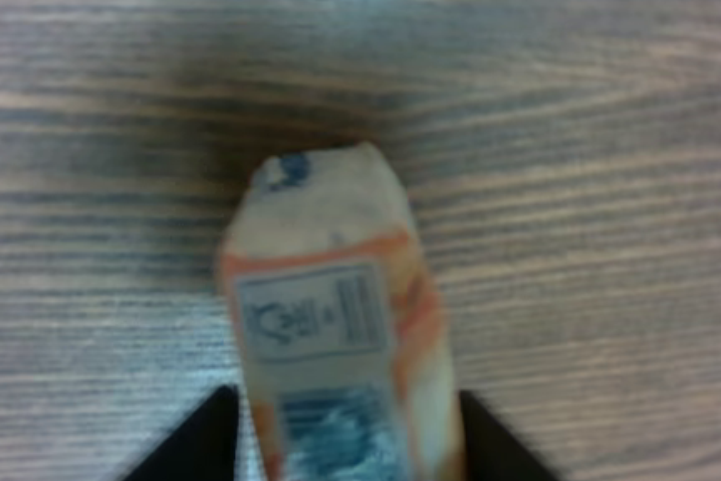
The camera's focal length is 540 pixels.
How long is the barcode at [311, 311] physically? (Unit: cm)
1.8 centimetres.
What's the as-the-crow-flies distance from the barcode at [311, 311] to the orange-and-white packet at [326, 279]? (Unit: cm)
0.4 centimetres.
Please work out how wide the barcode at [311, 311] is. (Unit: cm)
1.1 centimetres.
